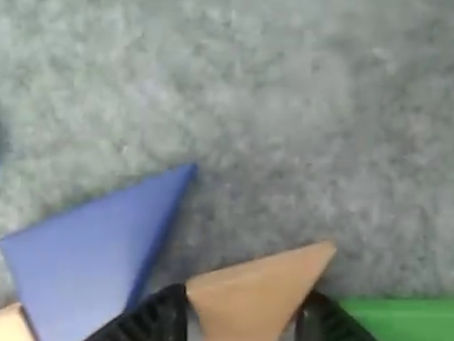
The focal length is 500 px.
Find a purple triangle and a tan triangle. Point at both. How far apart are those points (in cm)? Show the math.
Purple triangle: pixel (88, 263), depth ≈ 11.4 cm
Tan triangle: pixel (250, 300), depth ≈ 11.2 cm
Gap across the image ≈ 3.7 cm
Depth gap = 11.4 - 11.2 = 0.2 cm
Distance = √(gap across the image² + depth gap²) = √(3.7² + 0.2²) = 3.7 cm
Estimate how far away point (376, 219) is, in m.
0.12
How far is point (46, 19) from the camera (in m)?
0.12
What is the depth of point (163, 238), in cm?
11.7
